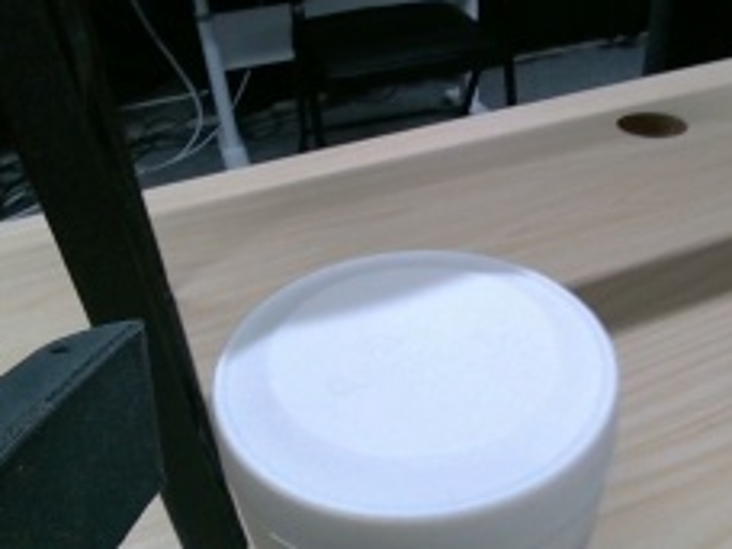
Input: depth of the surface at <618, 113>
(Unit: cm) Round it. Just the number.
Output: 52
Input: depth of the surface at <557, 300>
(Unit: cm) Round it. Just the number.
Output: 11
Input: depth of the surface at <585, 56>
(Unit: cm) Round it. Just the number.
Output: 264
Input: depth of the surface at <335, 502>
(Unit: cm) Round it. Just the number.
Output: 8
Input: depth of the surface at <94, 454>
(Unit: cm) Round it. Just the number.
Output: 8
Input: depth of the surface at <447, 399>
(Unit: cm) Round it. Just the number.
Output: 9
